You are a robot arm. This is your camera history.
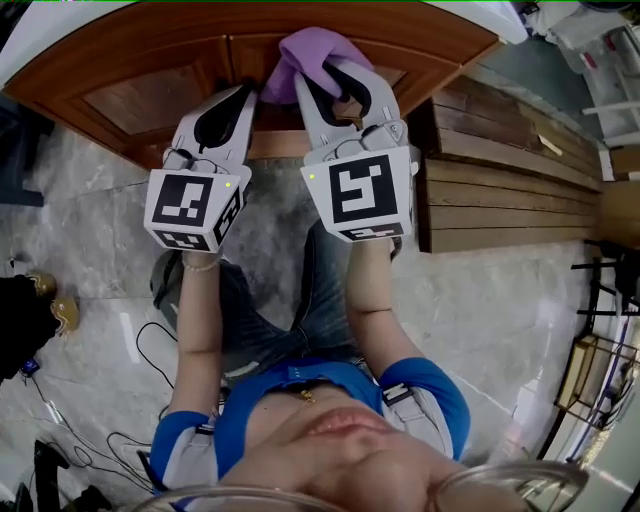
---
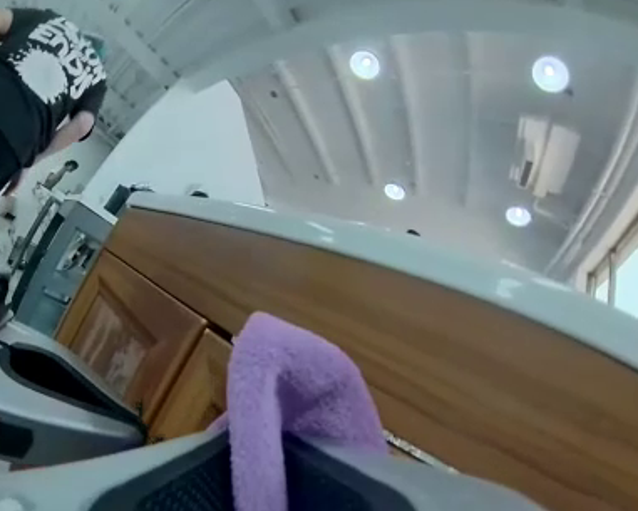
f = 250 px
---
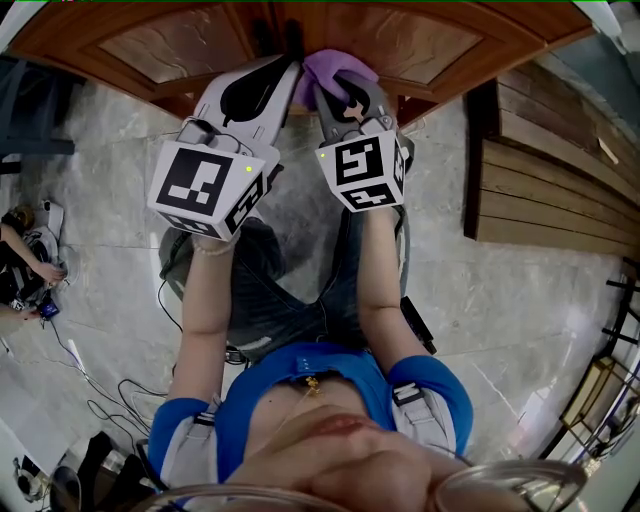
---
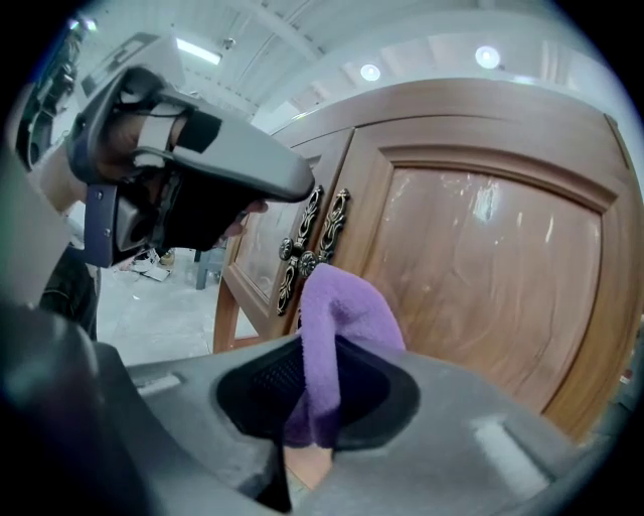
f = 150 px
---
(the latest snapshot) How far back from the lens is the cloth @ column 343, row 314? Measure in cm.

Roughly 9 cm

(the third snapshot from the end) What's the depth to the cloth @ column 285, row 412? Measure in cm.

Roughly 8 cm

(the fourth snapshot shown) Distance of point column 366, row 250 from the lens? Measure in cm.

Roughly 11 cm

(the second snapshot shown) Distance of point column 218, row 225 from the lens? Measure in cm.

Roughly 20 cm

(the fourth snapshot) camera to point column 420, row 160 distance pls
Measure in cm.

Roughly 9 cm

